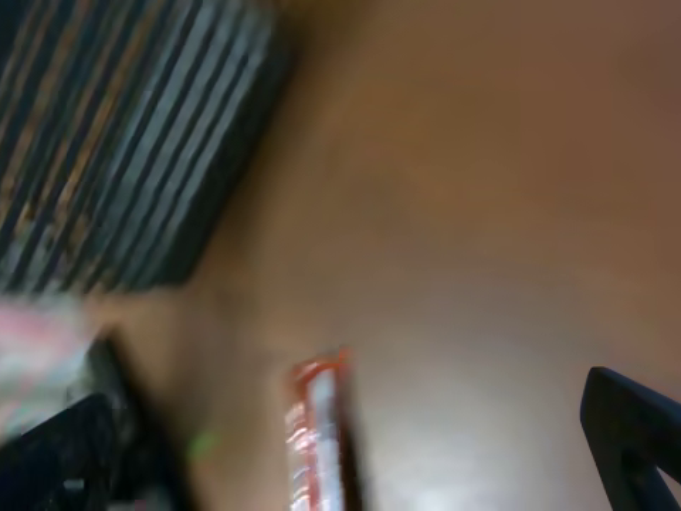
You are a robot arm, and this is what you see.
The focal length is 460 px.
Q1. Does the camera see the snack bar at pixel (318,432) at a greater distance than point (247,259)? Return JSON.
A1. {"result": false}

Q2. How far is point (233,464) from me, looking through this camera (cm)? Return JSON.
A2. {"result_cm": 44.1}

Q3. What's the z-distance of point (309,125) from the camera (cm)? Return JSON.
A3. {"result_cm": 46.1}

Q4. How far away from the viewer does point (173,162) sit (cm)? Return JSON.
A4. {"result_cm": 44.3}

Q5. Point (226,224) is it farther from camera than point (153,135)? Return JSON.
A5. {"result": true}

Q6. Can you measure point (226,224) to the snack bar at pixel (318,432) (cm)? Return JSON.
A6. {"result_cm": 24.6}

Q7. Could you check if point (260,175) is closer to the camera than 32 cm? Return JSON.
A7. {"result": false}

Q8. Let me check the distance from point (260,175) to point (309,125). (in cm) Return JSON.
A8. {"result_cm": 7.8}

